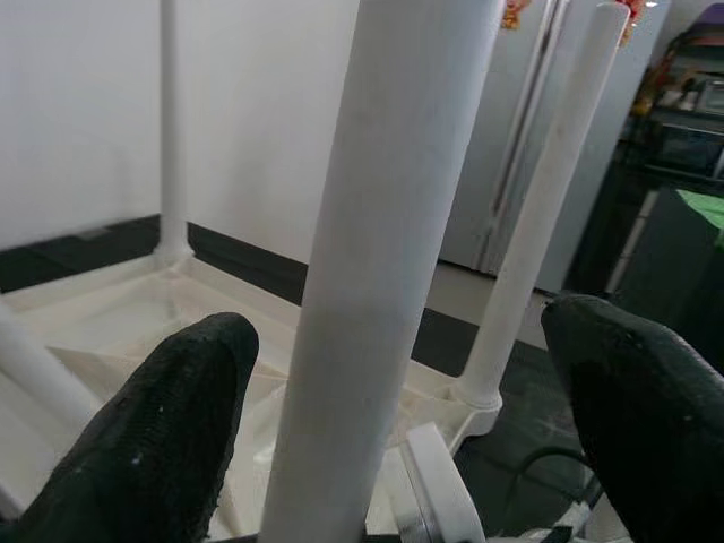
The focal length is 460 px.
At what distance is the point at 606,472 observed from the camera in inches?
3.04

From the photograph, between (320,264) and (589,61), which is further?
(589,61)

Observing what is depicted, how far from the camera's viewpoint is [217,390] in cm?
7.6

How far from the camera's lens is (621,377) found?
72 millimetres

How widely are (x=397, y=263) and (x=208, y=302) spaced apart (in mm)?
493

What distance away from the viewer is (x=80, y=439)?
6.2cm

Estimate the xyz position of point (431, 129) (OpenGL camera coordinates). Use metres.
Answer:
(0.012, 0.028, -0.092)

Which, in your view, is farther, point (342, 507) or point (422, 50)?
point (342, 507)

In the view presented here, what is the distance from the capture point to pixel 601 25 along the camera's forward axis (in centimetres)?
34.0

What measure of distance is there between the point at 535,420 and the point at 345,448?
0.428 m

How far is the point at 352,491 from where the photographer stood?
4.57 inches

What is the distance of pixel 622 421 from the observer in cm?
7.2

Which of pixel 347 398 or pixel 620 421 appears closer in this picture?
pixel 620 421

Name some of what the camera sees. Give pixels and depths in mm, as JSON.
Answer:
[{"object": "leg", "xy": [396, 226], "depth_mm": 96}]

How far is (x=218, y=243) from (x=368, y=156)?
717 millimetres

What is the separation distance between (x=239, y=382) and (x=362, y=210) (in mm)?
42

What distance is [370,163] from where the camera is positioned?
94mm

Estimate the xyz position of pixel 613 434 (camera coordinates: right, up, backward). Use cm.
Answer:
(4.0, -2.7, -7.4)
